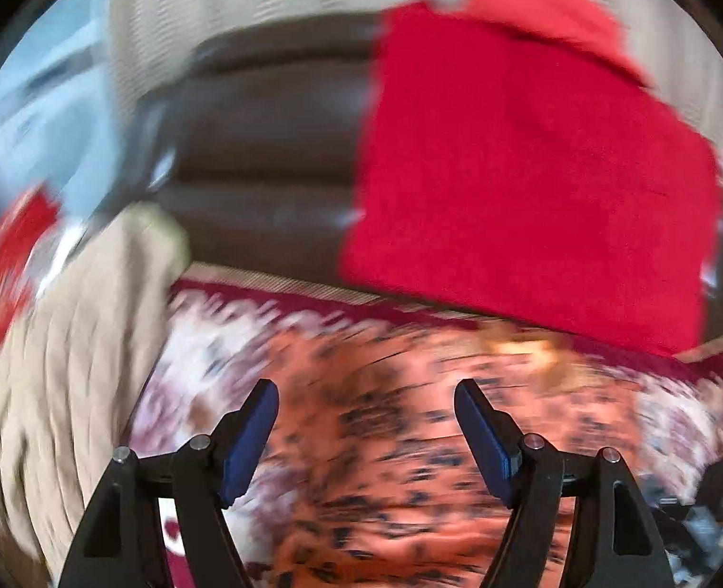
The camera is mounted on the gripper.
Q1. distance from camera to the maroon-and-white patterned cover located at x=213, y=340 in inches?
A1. 14.0 in

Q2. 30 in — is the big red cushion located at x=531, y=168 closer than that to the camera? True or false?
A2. True

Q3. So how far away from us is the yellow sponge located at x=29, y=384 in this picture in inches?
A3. No yellow sponge in view

